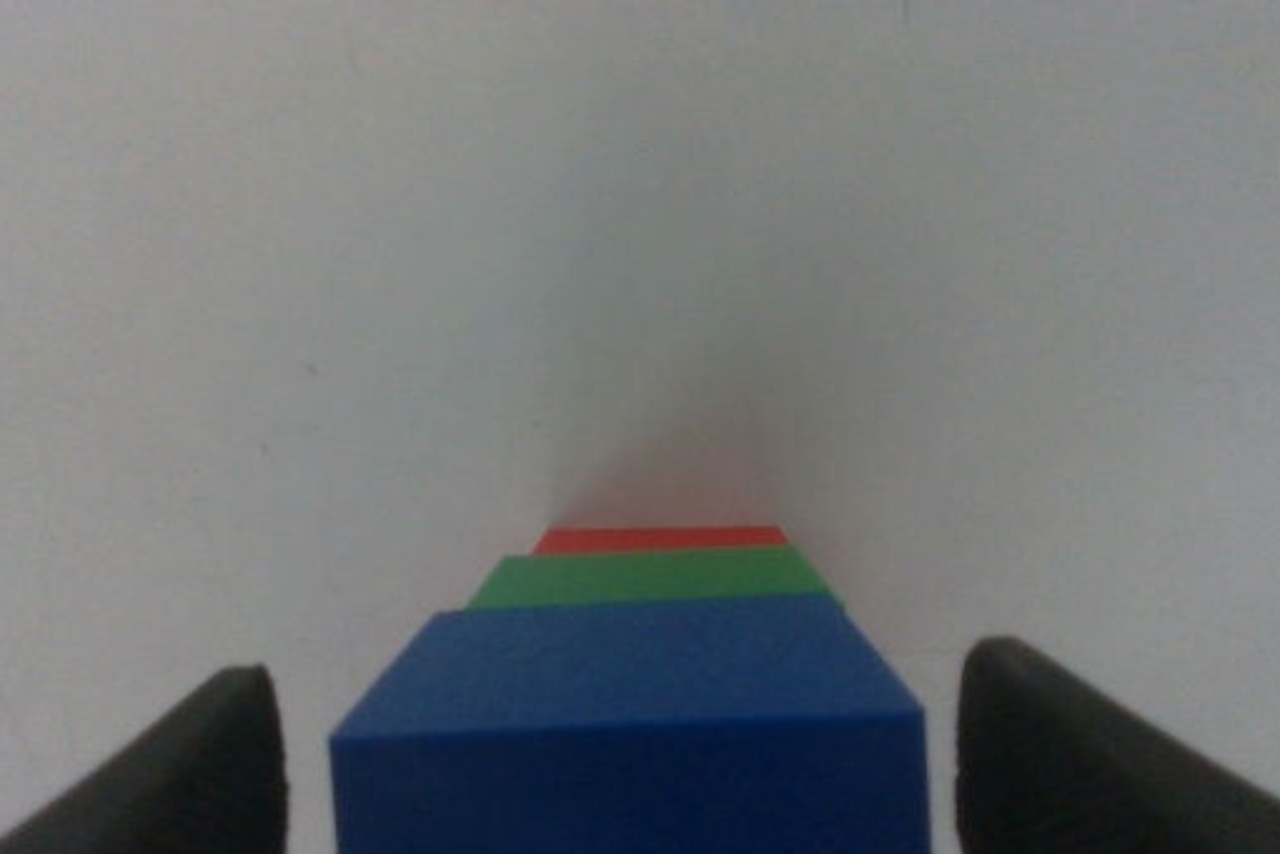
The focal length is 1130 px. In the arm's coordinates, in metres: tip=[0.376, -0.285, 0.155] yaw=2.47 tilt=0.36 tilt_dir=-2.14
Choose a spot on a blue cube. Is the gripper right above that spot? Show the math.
Blue cube: pixel (632, 750)
Where the gripper would land: (641, 727)
Offset right in the image: about 0.000 m
Offset up in the image: about -0.003 m
Image right, in the arm's axes = (cos(yaw), sin(yaw)) = (cos(2.47), sin(2.47)) = (-0.783, 0.622)
Image up, in the arm's axes = (-sin(yaw), cos(yaw)) = (-0.622, -0.783)
Move = offset right * image right + offset up * image up = 0.000 * (-0.783, 0.622) + (-0.003) * (-0.622, -0.783) = (0.002, 0.002) m
Goal = tip + move = (0.376, -0.285) + (0.002, 0.002) = (0.378, -0.283) m
Length of the move = sqrt(0.002^2 + 0.002^2) = 0.003 m
Lined up (within 0.02 m)? 0.003 < 0.02, so yes
